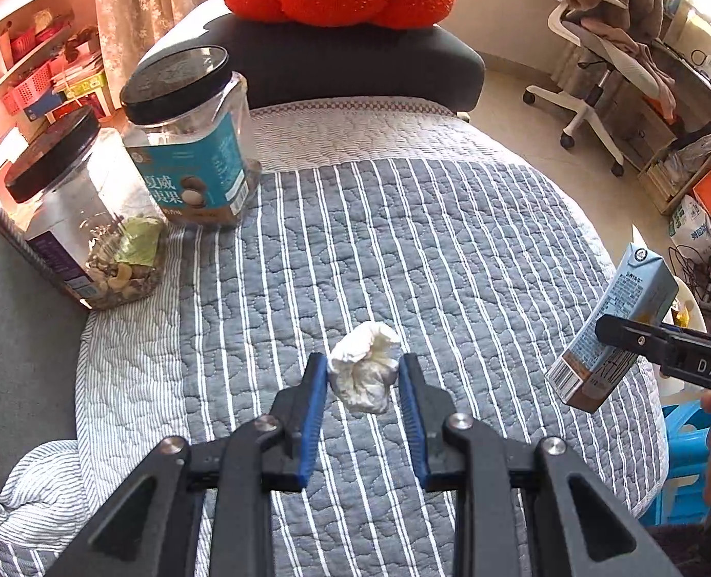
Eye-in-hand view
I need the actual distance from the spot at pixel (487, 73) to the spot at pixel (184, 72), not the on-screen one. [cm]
Looks like 158.5 centimetres.

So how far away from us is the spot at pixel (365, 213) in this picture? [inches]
Maybe 12.2 inches.

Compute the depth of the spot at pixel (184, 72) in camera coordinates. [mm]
The spot at pixel (184, 72) sits about 166 millimetres away.

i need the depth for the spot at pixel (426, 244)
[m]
Depth: 0.309 metres.

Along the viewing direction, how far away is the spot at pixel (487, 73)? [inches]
Estimated at 47.3 inches.

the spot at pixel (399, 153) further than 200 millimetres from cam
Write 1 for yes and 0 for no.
1

